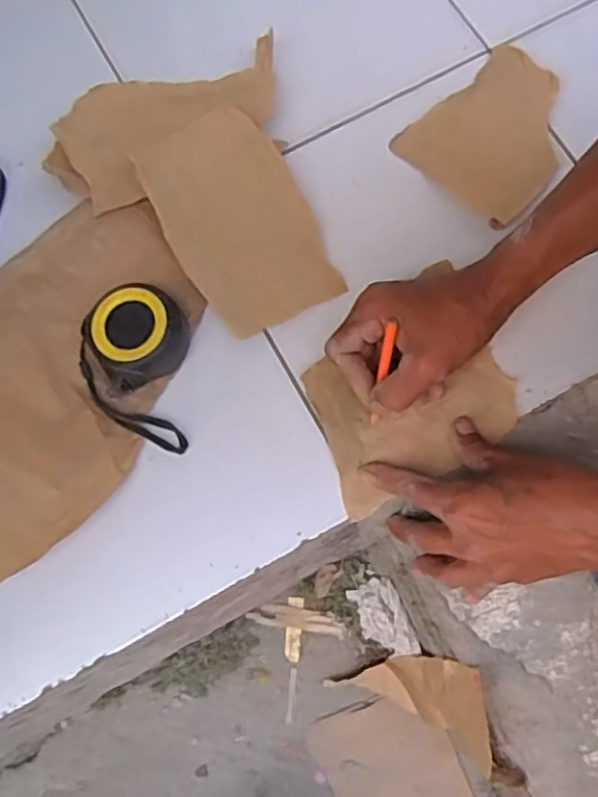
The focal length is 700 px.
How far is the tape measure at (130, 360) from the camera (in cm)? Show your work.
Edge pixels: (151, 284), (148, 441)
Physical size ≈ 11.9 cm
Size in pixels = √((151 − 148)² + (441 − 284)²) = 157 px
Depth = focal length × physical size / size in pixels = 700 × 11.9 / 157 = 53.1 cm
